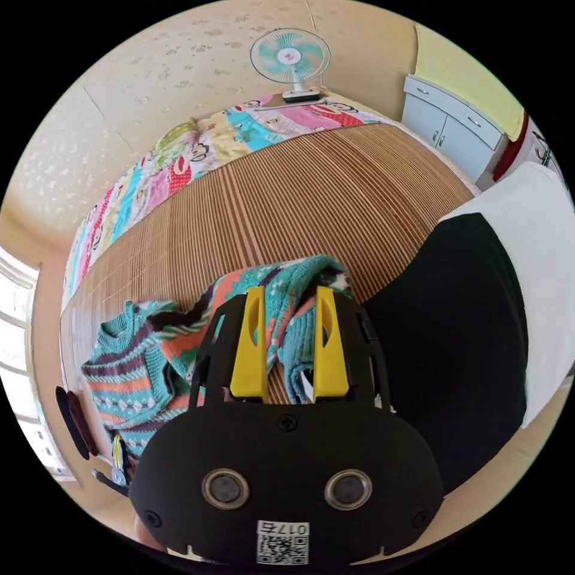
Question: camera to the point at (182, 178) distance pls
Answer: Approximately 435 mm

Question: camera to the point at (253, 168) distance pls
Answer: Approximately 378 mm

Question: camera to the point at (296, 208) distance pls
Answer: Approximately 317 mm

Question: camera to the point at (176, 332) distance pls
Answer: Approximately 243 mm

Question: camera to the point at (166, 227) distance pls
Answer: Approximately 369 mm

Question: camera to the point at (200, 315) distance pls
Answer: Approximately 273 mm

Question: Please tell me the depth of the point at (292, 223) as seen from the camera.
Answer: Approximately 307 mm

